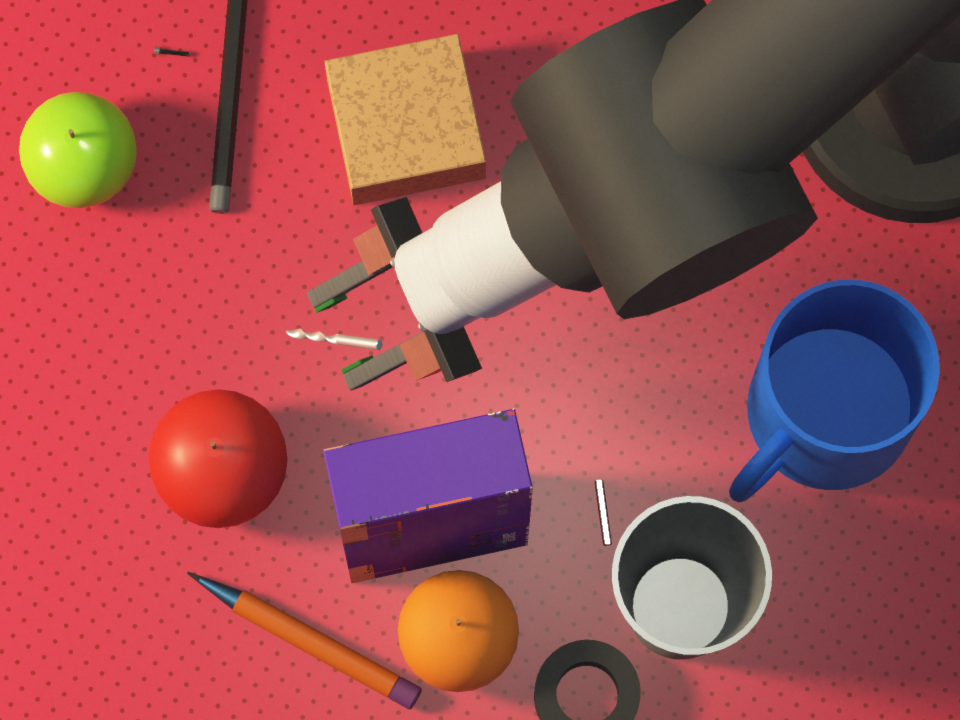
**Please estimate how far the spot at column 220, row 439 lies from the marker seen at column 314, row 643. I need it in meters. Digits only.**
0.12

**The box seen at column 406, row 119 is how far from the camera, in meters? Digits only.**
2.04

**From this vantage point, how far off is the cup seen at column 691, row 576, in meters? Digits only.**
2.03

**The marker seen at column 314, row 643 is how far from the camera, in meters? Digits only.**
2.01

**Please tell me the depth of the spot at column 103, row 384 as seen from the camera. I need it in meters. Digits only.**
2.05

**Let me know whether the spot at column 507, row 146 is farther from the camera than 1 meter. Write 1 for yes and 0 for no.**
1

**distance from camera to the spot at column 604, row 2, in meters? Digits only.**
2.10

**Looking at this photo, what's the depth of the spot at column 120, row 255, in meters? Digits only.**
2.07

